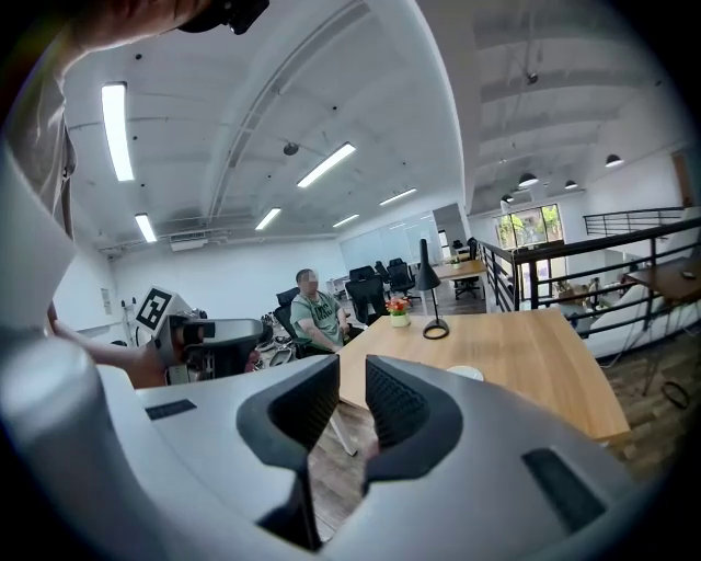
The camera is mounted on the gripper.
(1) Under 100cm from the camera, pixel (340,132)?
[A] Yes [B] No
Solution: B
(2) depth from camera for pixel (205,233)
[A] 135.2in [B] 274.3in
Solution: A
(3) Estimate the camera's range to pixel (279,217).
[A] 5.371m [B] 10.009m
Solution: A
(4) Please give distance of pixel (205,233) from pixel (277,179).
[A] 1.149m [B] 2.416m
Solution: B
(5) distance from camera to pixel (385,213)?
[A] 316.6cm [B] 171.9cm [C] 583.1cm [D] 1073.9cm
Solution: C
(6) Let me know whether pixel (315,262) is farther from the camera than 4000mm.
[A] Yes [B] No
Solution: A
